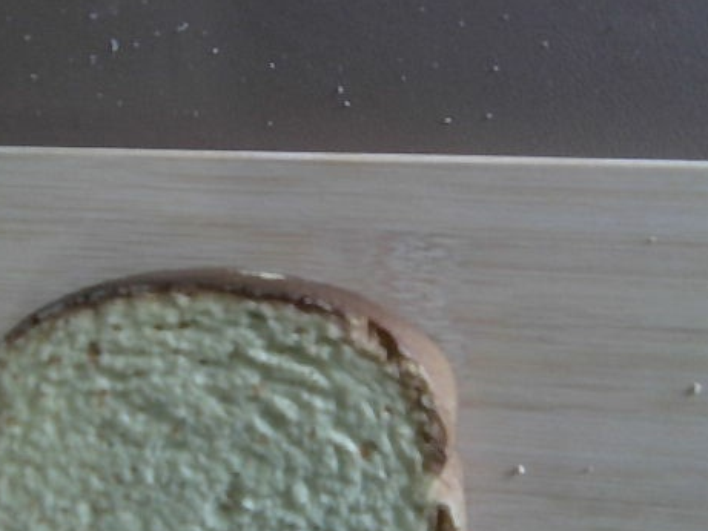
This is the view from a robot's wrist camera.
Ranking the surface at (240, 23) and the surface at (240, 301) by depth, the farther comes out as the surface at (240, 23).
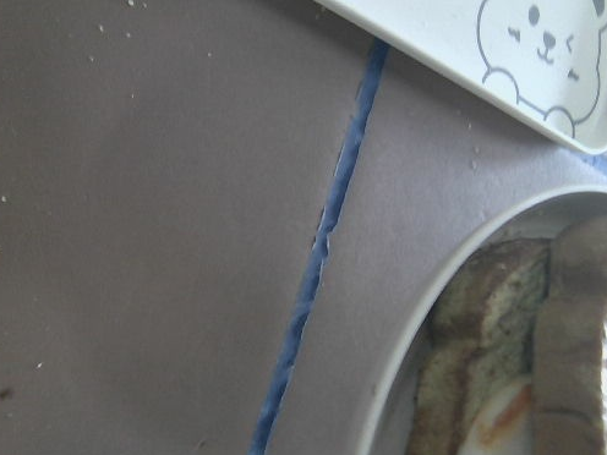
Ranking the surface at (436, 338) and the surface at (584, 23) by depth, the farther comes out as the surface at (584, 23).
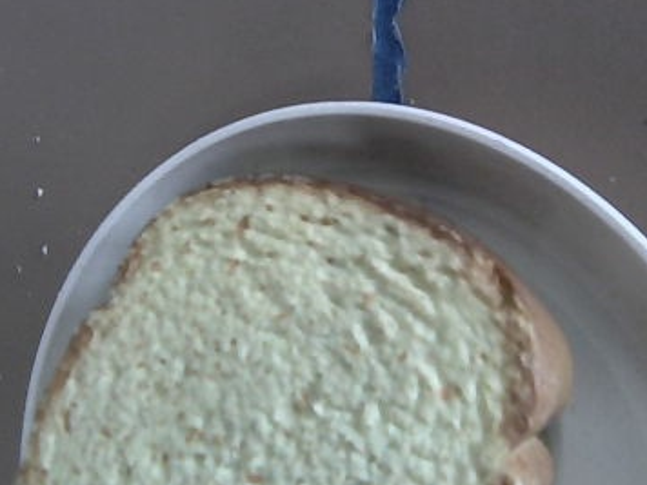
Ranking the surface at (288, 191) and the surface at (15, 433) by depth, the farther comes out as the surface at (15, 433).
